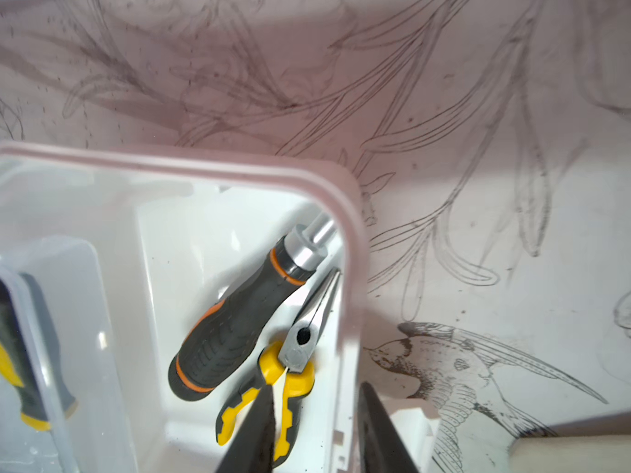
**So how far away from us is the spot at column 472, row 288 in this picture? Reply in plain English.**
163 millimetres from the camera.

**Can you measure the spot at column 433, row 154 to the spot at column 498, row 138? Reply in plain English.**
27 millimetres or so.

**What's the depth of the spot at column 478, row 390 in this frame? Reply in plain English.**
Somewhere near 182 millimetres.

**please estimate depth for the spot at column 498, row 138
Reply in plain English.**
137 millimetres from the camera.

